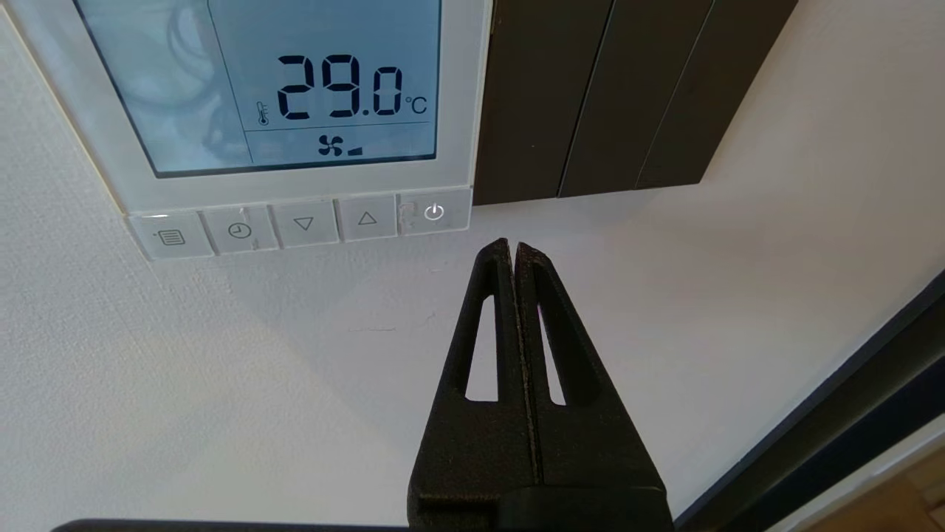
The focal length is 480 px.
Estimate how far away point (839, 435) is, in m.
0.65
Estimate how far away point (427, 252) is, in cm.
17.2
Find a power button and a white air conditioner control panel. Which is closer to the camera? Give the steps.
Power button: pixel (433, 212), depth ≈ 14.0 cm
White air conditioner control panel: pixel (473, 95), depth ≈ 11.9 cm
Depths: 11.9 < 14.0
Closer: white air conditioner control panel
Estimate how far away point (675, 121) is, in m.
0.15
